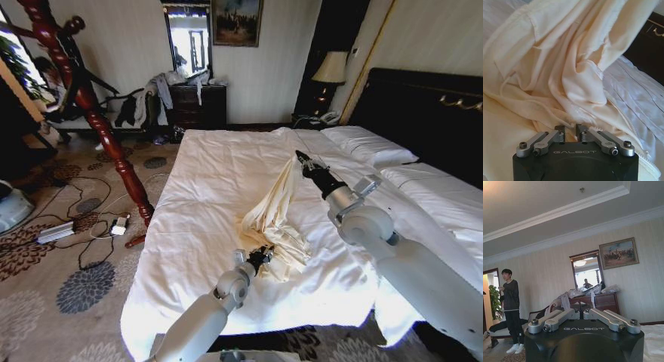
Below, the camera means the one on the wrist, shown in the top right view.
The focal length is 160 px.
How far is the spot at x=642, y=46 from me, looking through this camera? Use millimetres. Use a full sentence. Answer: In this image, the depth of the spot at x=642, y=46 is roughly 1730 millimetres.
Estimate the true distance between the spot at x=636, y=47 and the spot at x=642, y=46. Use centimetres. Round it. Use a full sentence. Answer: The spot at x=636, y=47 and the spot at x=642, y=46 sit about 6 centimetres from each other.
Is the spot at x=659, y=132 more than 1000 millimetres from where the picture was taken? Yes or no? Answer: No
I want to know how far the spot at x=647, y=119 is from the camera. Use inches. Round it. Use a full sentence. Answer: The spot at x=647, y=119 lies at roughly 22 inches from the camera.
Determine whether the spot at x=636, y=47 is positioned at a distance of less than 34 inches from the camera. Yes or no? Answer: No
